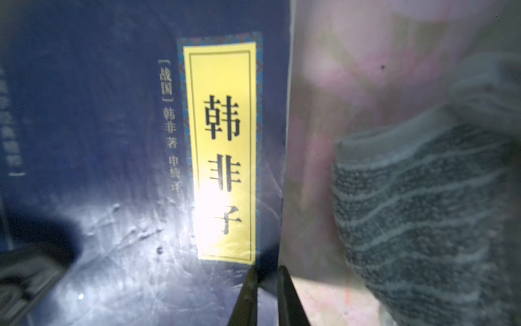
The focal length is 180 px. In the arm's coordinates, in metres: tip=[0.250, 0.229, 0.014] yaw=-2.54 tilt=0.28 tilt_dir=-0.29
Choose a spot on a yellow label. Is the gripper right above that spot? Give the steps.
Yellow label: pixel (219, 67)
Spot straight below the gripper: (269, 271)
Error right in the picture ≈ -0.020 m
Error up in the picture ≈ 0.089 m
Picture right, in the arm's axes = (cos(yaw), sin(yaw)) = (cos(-2.54), sin(-2.54)) = (-0.824, -0.566)
Picture up, in the arm's axes = (-sin(yaw), cos(yaw)) = (0.566, -0.824)
Move = error right · picture right + error up · picture up = -0.020 · (-0.824, -0.566) + 0.089 · (0.566, -0.824) = (0.067, -0.062) m
New position = tip + move = (0.250, 0.229) + (0.067, -0.062) = (0.317, 0.167) m
Distance to move = √(0.067² + (-0.062)²) = 0.091 m
Lined up (within 0.02 m)? 0.091 ≥ 0.02, so no
